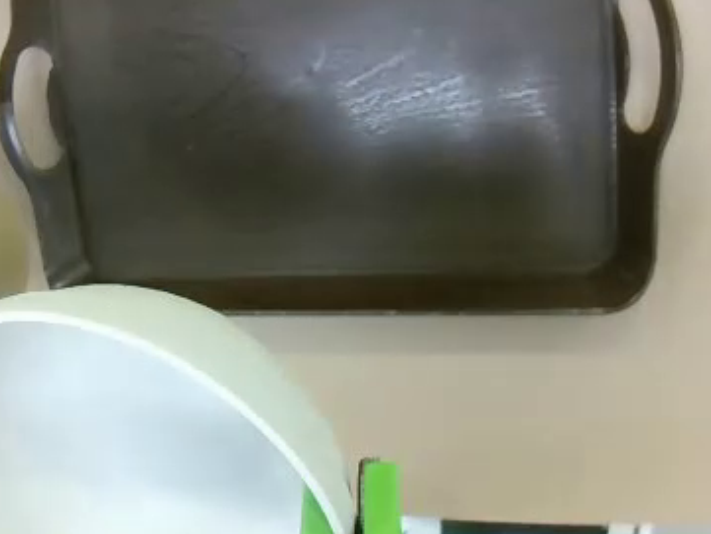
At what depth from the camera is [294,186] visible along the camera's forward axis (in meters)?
0.436

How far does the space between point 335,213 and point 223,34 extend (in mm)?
131

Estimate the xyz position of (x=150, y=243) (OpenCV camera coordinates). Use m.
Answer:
(-0.137, -0.017, 0.466)

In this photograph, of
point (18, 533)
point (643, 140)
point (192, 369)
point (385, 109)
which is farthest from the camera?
point (385, 109)

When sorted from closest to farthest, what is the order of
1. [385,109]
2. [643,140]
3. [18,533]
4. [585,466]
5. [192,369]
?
[192,369] → [18,533] → [643,140] → [385,109] → [585,466]

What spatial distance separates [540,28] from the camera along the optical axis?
383mm

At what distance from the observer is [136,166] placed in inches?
17.89

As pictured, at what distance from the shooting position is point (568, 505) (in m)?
0.457

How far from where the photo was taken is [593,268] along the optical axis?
41.0cm

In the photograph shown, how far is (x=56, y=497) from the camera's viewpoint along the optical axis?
0.558ft

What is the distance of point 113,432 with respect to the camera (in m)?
0.164

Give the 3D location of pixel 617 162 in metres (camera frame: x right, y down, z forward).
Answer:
(0.151, -0.061, 0.392)

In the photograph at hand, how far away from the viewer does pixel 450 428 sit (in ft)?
1.511

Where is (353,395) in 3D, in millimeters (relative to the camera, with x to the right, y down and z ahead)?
(-1, 85, 468)

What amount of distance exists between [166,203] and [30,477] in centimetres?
30.8

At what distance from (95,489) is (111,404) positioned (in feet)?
0.095

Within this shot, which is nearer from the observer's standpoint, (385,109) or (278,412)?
(278,412)

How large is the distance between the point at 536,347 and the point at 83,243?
0.313 m

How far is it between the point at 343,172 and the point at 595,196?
0.492ft

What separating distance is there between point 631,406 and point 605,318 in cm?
6.4

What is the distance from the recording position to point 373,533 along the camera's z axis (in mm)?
121
